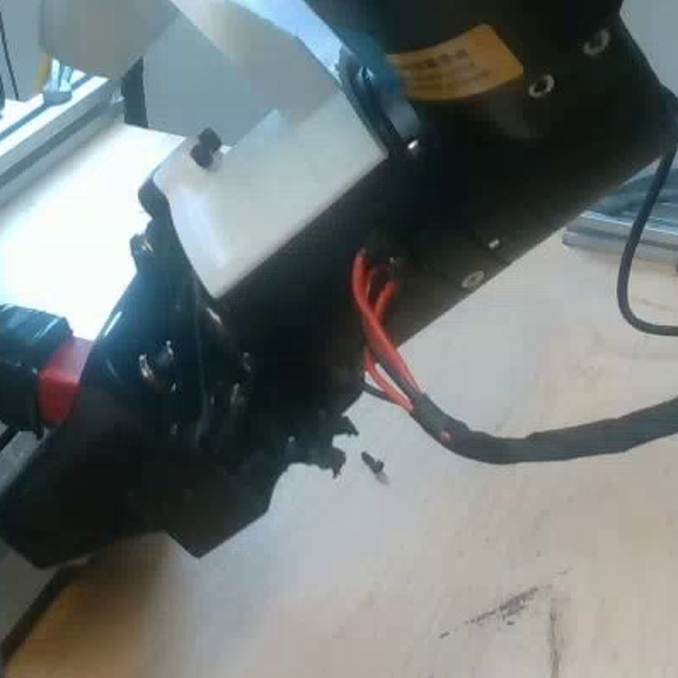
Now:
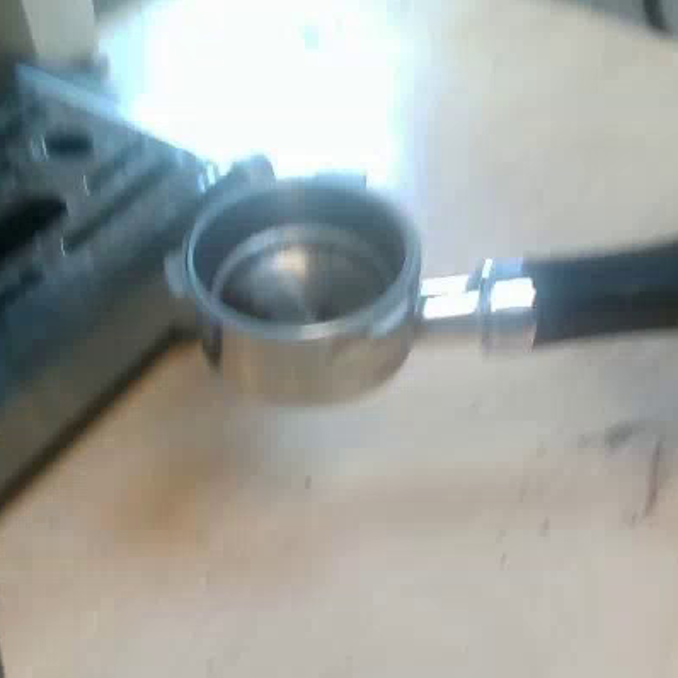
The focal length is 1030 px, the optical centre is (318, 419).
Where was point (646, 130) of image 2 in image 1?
[489, 300]
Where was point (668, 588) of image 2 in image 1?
out of view
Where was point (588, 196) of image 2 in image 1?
[447, 371]
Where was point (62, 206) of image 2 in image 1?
out of view
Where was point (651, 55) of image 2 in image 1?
hidden
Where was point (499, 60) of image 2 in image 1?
hidden
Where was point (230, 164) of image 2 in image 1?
hidden
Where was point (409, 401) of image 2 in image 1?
[307, 603]
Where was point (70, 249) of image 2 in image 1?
out of view
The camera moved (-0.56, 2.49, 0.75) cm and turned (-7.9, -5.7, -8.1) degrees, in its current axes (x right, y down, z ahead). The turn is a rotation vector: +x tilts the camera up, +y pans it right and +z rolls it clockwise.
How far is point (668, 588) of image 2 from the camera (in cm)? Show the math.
In image 1: out of view, so can't triangulate
Depth ≈ 34.9 cm
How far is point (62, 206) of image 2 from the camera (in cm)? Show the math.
In image 1: out of view, so can't triangulate
Depth ≈ 38.4 cm
